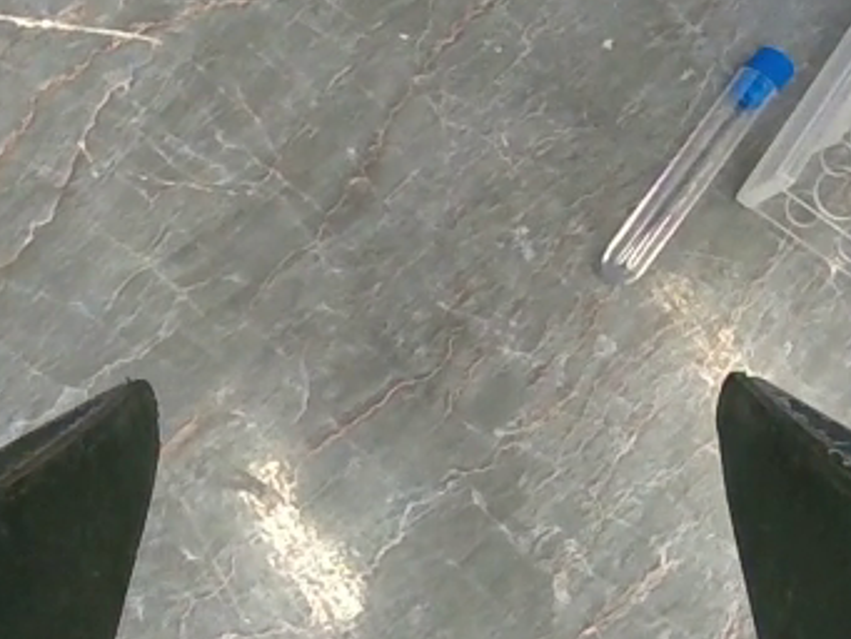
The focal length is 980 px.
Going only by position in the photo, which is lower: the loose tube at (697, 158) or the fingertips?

the fingertips

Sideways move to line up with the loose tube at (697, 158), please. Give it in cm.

right: 7.7

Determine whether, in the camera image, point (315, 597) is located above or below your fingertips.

below

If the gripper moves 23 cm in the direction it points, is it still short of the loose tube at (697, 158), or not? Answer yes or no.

no

